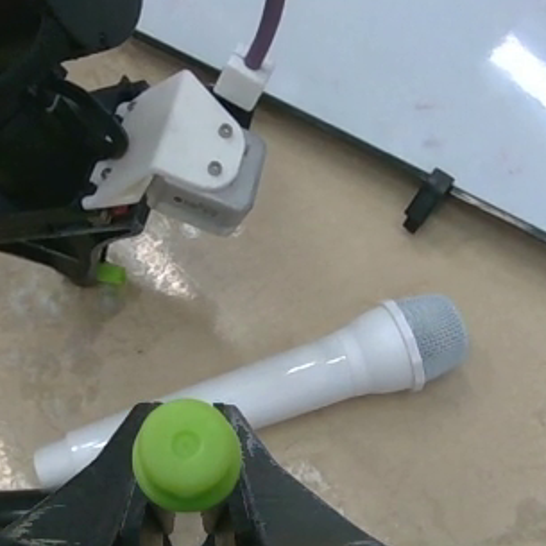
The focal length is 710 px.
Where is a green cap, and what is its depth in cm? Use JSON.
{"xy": [187, 459], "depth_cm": 9.0}
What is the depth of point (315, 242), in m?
0.430
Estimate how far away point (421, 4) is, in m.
0.400
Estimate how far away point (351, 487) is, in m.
0.367
